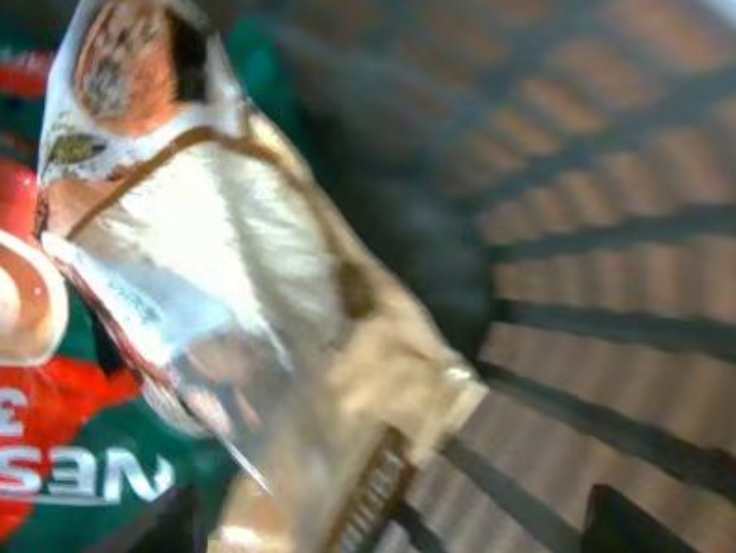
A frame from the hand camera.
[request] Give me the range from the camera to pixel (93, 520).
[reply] Maybe 22.2 centimeters.
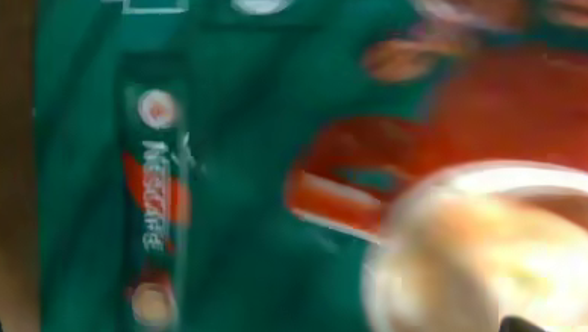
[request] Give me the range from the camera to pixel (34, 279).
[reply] Maybe 16.9 centimeters.
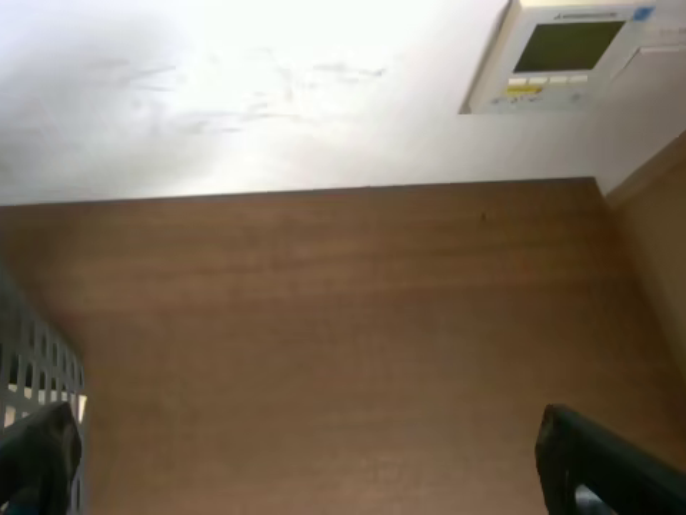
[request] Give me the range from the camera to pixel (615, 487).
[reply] Maybe 7.5 centimeters.
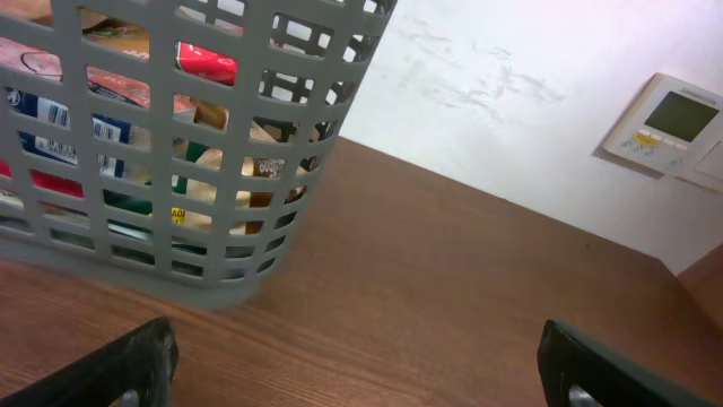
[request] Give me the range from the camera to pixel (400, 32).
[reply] Maybe 52.8 centimeters.
